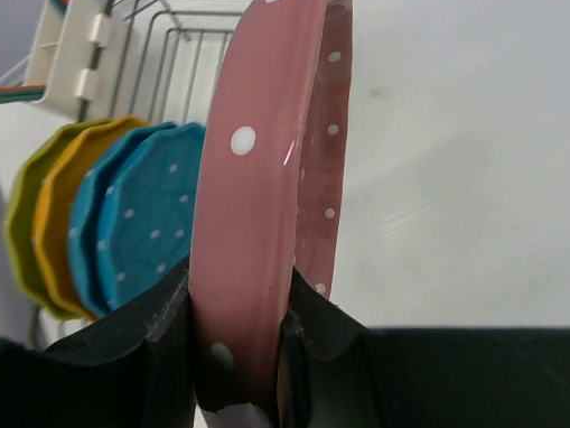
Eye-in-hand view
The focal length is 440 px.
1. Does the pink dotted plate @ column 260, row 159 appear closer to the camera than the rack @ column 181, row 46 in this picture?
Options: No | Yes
Yes
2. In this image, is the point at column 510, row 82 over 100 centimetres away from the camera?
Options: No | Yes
No
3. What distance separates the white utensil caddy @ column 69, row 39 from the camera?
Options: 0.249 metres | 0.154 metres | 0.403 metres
0.403 metres
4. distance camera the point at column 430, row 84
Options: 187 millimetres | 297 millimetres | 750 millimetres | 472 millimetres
472 millimetres
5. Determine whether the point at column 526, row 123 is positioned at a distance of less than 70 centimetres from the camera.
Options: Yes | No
Yes
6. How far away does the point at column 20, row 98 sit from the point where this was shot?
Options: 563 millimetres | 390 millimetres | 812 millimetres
390 millimetres
